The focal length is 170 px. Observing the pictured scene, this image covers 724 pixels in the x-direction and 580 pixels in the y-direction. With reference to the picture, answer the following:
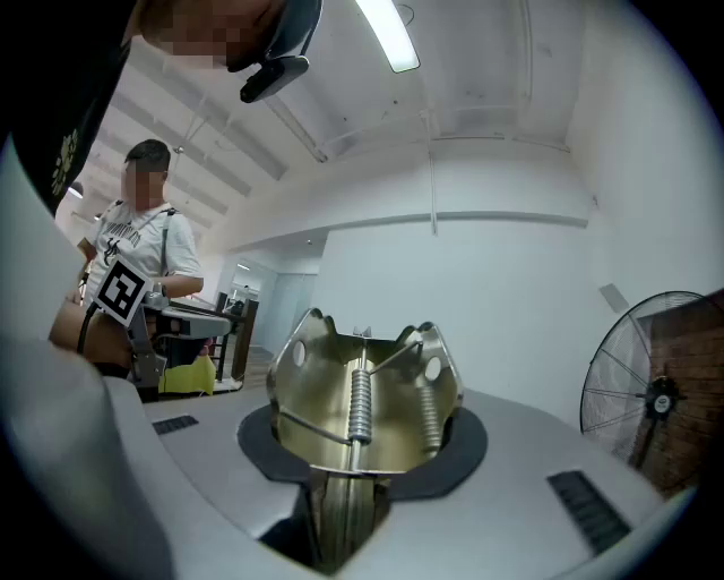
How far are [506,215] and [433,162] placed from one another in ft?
2.729

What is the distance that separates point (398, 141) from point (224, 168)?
3.808 m

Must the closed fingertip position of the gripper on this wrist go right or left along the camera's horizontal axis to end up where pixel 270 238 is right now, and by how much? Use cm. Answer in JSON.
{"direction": "left", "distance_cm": 130.6}

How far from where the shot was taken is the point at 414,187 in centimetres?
132.8

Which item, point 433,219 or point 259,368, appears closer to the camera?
point 433,219

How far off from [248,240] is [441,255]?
2.988 metres

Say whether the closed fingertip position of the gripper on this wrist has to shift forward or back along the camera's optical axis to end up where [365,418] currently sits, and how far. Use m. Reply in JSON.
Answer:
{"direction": "back", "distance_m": 0.033}

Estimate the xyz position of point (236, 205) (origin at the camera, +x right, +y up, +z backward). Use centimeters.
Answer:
(-355.1, 231.5, -385.0)

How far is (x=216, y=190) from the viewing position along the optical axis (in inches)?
132.96

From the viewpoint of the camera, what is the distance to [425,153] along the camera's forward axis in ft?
4.545

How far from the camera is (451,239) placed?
1.114 m

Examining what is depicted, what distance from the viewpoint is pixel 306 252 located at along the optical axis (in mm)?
4339

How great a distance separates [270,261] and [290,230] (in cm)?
357.1

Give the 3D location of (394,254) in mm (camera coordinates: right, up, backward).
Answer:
(235, 262, -1287)

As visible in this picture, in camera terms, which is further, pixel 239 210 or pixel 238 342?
pixel 239 210

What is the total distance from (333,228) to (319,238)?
32.6cm

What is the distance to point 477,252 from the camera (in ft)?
3.304

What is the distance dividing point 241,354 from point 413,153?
3.176 m

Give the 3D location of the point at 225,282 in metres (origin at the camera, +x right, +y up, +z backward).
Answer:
(-3.607, 0.145, -3.738)

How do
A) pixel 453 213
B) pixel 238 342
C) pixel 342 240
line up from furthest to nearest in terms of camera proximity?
pixel 238 342, pixel 342 240, pixel 453 213

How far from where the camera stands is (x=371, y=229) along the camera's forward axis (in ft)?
4.775

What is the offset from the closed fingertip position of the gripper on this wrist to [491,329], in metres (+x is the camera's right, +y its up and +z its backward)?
(0.758, -0.187, -0.744)

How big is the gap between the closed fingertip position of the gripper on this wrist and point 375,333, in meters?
1.100

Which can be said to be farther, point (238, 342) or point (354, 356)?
point (238, 342)

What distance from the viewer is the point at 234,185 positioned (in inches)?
121.70

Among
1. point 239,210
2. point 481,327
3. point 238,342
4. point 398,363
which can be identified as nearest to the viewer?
point 398,363

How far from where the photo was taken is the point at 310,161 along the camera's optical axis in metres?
2.411
